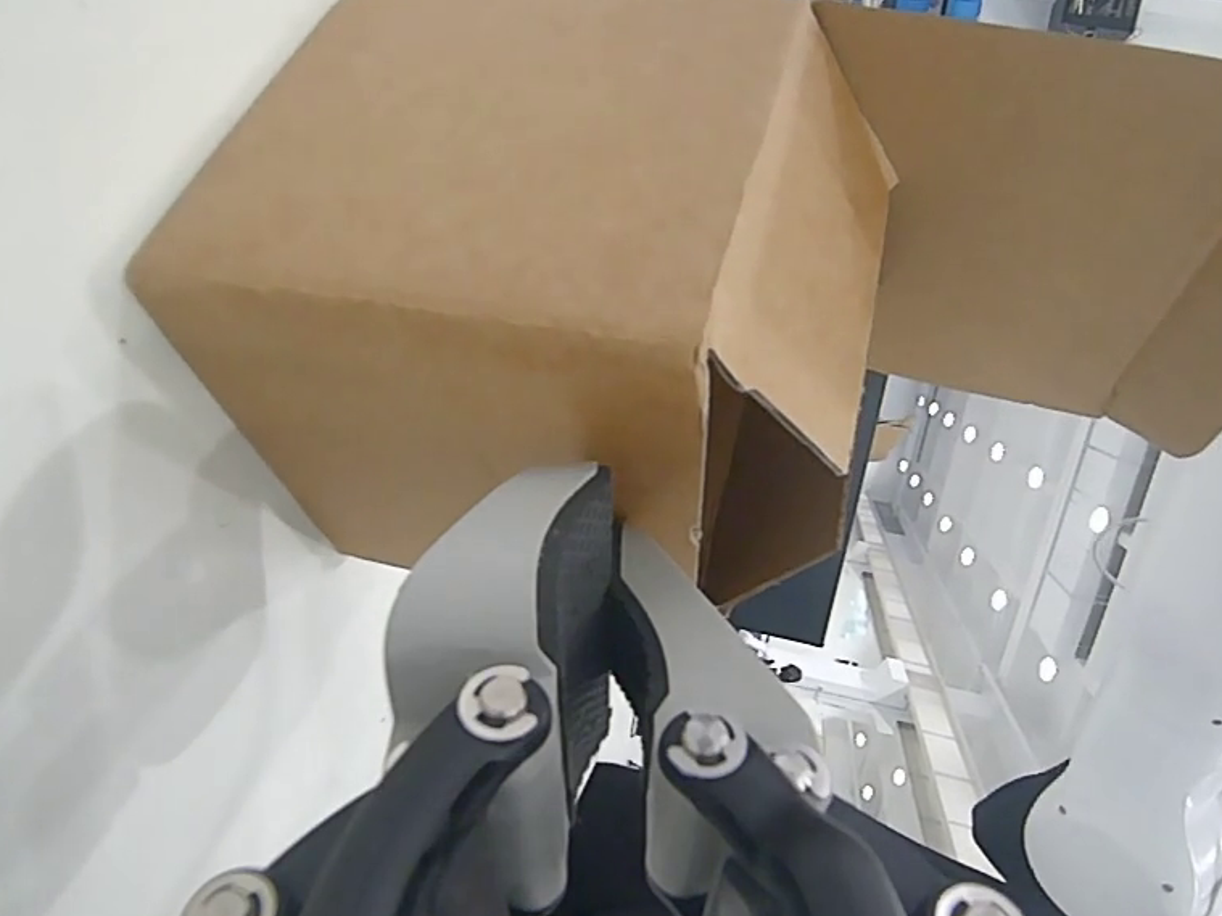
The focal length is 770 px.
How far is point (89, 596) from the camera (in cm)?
10.6
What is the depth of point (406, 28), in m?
0.132
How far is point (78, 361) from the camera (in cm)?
9.8
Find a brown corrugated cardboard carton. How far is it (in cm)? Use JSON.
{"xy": [501, 229], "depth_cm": 10.7}
